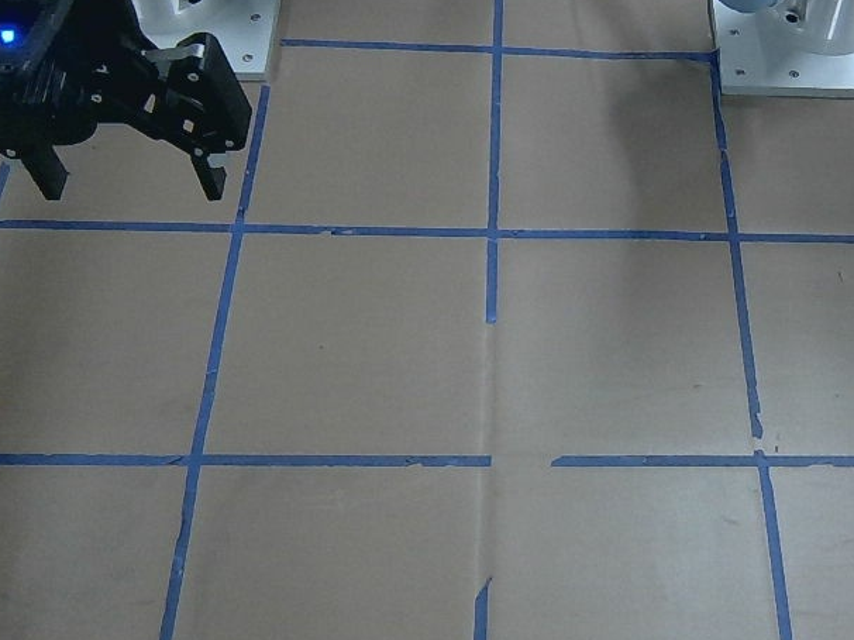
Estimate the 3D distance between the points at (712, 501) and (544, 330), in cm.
22.0
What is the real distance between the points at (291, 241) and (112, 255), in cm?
17.0
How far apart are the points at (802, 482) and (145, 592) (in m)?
0.553
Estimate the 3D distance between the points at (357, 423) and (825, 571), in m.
0.420
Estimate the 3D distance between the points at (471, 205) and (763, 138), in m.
0.319
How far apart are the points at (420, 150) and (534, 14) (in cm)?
22.7
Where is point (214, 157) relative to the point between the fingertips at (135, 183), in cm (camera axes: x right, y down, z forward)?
5.6, -1.1, -3.0
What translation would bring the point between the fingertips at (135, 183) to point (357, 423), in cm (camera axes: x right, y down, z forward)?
6.4, 17.2, 29.8
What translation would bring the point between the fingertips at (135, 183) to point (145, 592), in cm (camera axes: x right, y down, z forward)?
-8.8, 29.8, 21.8
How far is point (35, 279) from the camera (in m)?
0.921
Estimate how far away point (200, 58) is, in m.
0.485
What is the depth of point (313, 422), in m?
0.863
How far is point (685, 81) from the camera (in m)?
1.084
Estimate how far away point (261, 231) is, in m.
0.955
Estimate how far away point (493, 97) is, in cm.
105.1
